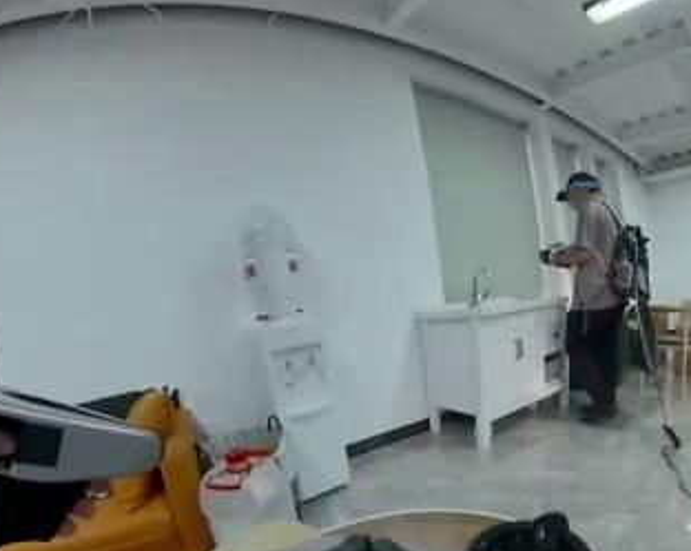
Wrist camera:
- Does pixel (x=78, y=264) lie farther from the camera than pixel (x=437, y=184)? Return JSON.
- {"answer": false}
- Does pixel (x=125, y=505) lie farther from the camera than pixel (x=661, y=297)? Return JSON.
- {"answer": false}
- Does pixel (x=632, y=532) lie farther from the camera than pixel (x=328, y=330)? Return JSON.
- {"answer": false}
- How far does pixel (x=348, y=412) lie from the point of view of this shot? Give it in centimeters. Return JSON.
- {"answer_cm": 182}
